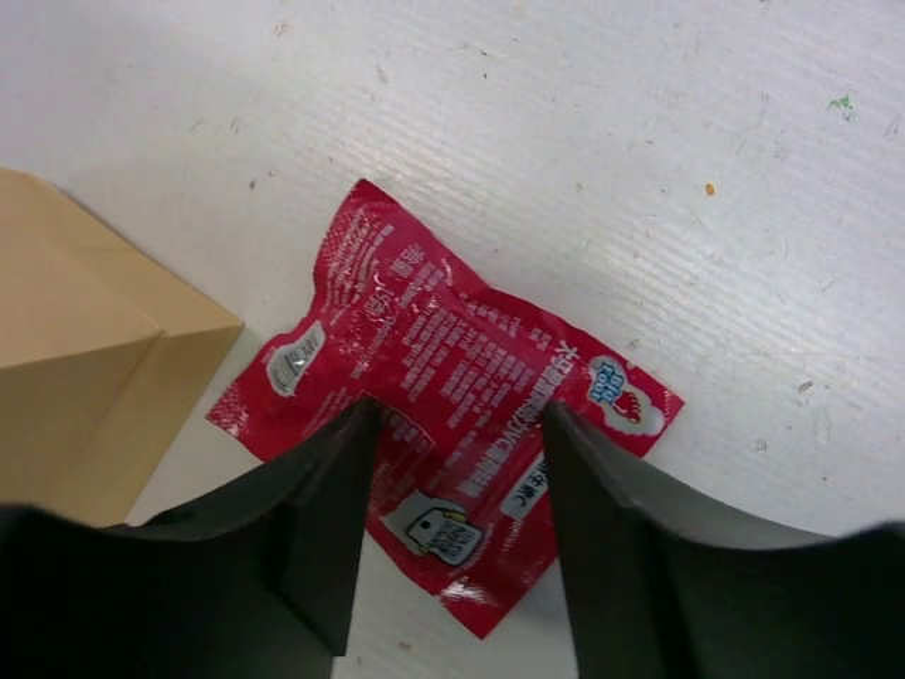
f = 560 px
How far do the arm's fingertips sit from the red pkt at (439, 354) (m)? -> 0.019 metres.
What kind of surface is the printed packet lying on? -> A scuffed white surface
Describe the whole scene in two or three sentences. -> A crinkled red packet with pale printed text and small cartoon pictures lies on a scuffed white surface. Two dark gripper fingers reach in from the bottom edge over the packet. Part of a tan, box-like object shows at the left edge.
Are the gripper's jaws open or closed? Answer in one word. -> Open
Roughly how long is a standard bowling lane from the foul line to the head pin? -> It is about 18.3 metres, or 60 feet, long.
